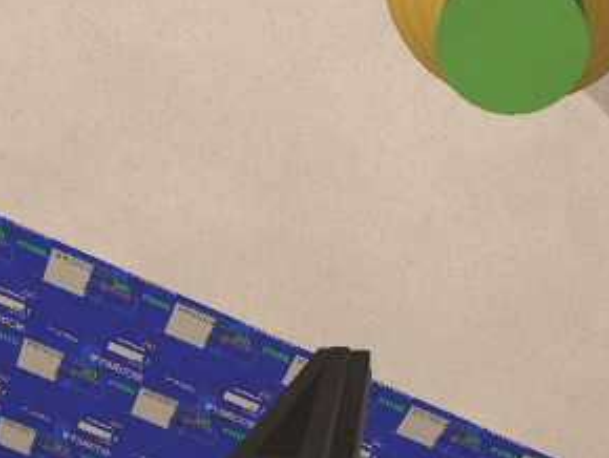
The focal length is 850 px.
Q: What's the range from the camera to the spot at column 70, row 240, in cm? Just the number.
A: 40.8
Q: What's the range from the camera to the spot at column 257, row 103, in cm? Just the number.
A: 34.4
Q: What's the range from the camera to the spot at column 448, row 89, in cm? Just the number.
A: 32.0
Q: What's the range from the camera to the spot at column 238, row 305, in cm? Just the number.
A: 40.6
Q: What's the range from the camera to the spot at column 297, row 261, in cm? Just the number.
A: 38.4
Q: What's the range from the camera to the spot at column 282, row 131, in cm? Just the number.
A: 34.9
